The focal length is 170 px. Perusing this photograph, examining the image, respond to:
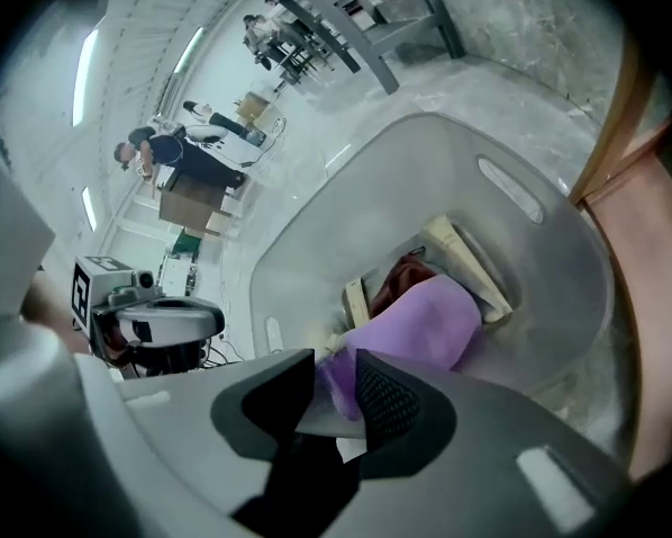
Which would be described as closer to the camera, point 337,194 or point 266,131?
point 337,194

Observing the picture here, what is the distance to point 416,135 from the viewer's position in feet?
0.49

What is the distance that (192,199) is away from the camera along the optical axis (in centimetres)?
130.2

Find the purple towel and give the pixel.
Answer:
[420,324]

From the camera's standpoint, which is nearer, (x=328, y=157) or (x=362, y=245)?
(x=362, y=245)

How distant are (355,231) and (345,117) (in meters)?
0.72

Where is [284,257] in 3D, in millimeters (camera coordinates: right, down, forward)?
(-91, -21, 296)

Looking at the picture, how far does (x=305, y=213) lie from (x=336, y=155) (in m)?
0.53

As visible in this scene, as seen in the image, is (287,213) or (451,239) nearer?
(451,239)

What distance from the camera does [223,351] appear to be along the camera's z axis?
1022 mm

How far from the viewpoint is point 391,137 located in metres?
0.16

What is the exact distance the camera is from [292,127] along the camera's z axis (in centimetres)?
108.1

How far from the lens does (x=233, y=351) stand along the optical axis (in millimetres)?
894

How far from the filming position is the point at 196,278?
299.0cm

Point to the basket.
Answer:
(312, 229)

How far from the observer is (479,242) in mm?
250

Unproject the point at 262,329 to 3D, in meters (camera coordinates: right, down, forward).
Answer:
(-0.127, 0.104, 0.271)

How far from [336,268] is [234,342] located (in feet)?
3.04

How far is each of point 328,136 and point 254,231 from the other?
68.9 cm
